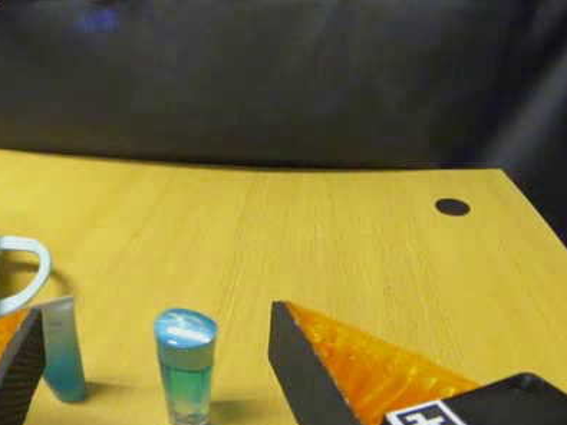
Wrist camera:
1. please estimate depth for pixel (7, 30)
about 0.649 m
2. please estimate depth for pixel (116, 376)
about 0.398 m
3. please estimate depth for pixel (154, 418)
about 0.364 m
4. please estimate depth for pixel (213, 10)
about 0.659 m
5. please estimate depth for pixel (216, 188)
about 0.745 m
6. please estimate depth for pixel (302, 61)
about 0.710 m
